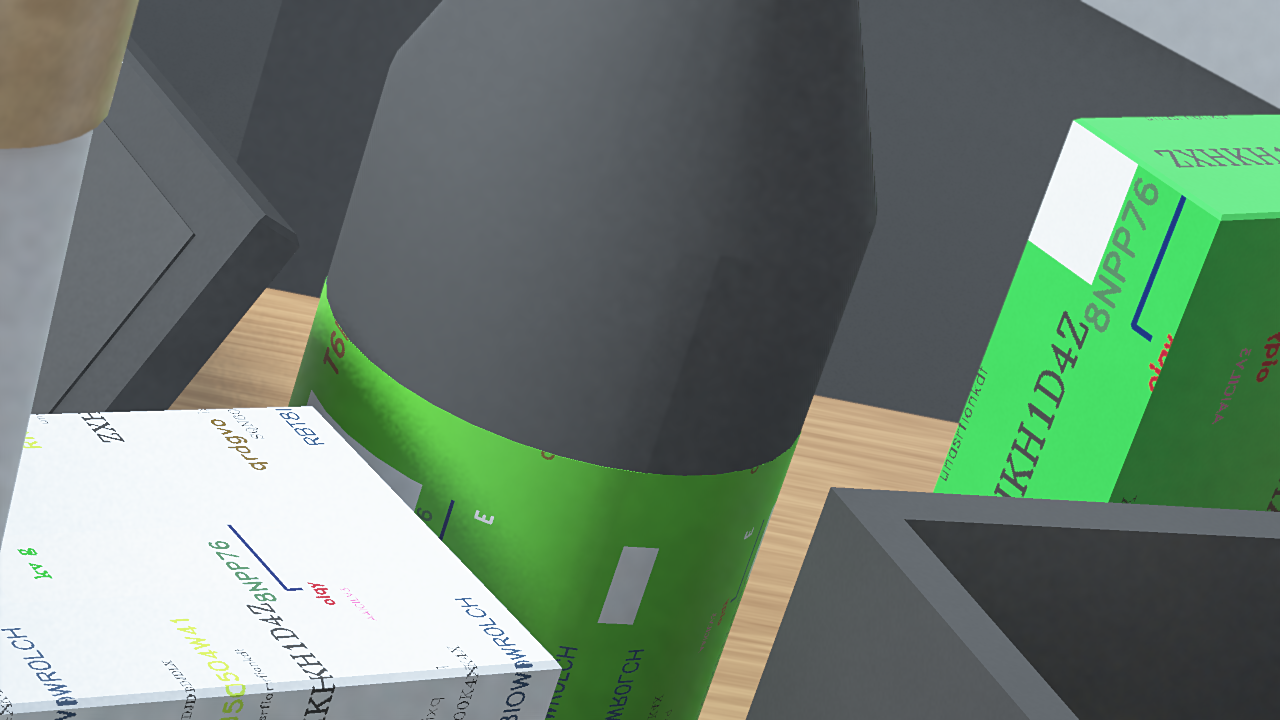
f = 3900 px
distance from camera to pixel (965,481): 71cm
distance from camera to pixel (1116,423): 68cm
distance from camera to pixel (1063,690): 56cm
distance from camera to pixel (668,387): 56cm
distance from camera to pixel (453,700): 47cm
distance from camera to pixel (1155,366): 68cm
